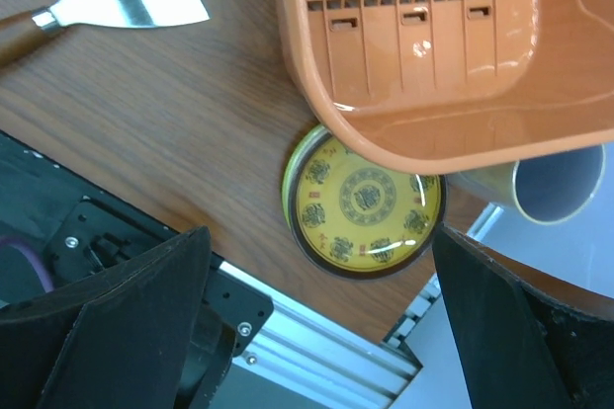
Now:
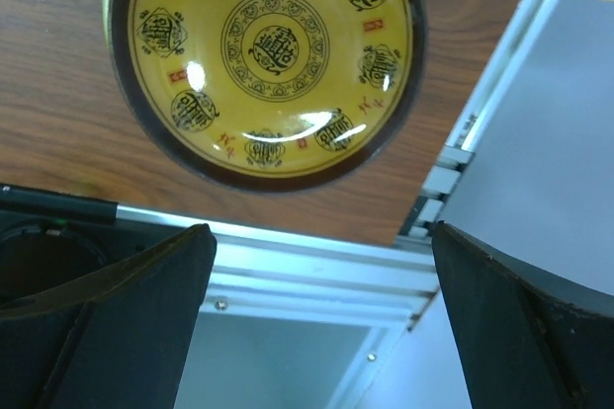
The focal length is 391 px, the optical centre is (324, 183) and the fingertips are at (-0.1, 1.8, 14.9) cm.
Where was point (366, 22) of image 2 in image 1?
[415, 197]
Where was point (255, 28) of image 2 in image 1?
[362, 183]
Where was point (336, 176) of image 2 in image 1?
[375, 277]
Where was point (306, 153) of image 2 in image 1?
[362, 259]
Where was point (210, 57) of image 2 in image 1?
[333, 190]
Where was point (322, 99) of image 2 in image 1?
[382, 230]
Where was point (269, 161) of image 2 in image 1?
[341, 257]
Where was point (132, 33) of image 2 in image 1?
[306, 167]
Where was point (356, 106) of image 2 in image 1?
[397, 239]
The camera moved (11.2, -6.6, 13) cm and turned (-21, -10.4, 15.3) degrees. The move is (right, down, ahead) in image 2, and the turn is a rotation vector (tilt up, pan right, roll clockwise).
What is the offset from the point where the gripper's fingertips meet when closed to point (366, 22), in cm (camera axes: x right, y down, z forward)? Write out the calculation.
In image 1: (415, 197)
Lens distortion: small
With the camera's turn undone = (415, 197) rotated by (21, 10.4, -15.3) degrees = (483, 7)
Shift in x = 483 - 366 = 117 px
Pixels from centre = 483 - 324 = 159 px
Depth = (focal length × move right - pixels from centre × move ahead) / shift = (391 × 11.2 - 159 × 13) / 117 = (4379.2 - 2067) / 117 = 2312.2 / 117 = 19.8 cm
Right of the camera = (x - centre x) × depth / focal length = (366 - 324) × 19.8 / 391 = 2.1 cm
Down from the camera = (y - centre y) × depth / focal length = (22 - 183) × 19.8 / 391 = -8.2 cm
From the fingertips = (right, down, depth) - fingertips = (2.1, -8.2, 19.8) - (-0.1, 1.8, 14.9) = (2.2, -10.0, 4.9) cm
Between the fingers? no
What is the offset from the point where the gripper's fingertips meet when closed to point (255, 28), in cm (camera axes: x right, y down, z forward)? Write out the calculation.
In image 1: (362, 183)
Lens distortion: small
With the camera's turn undone = (362, 183) rotated by (21, 10.4, -15.3) degrees = (419, 10)
Shift in x = 419 - 255 = 164 px
Pixels from centre = 419 - 324 = 95 px
Depth = (focal length × move right - pixels from centre × move ahead) / shift = (391 × 11.2 - 95 × 13) / 164 = (4379.2 - 1235) / 164 = 3144.2 / 164 = 19.2 cm
Right of the camera = (x - centre x) × depth / focal length = (255 - 324) × 19.2 / 391 = -3.4 cm
Down from the camera = (y - centre y) × depth / focal length = (28 - 183) × 19.2 / 391 = -7.6 cm
From the fingertips = (right, down, depth) - fingertips = (-3.4, -7.6, 19.2) - (-0.1, 1.8, 14.9) = (-3.3, -9.4, 4.3) cm
Between the fingers? no
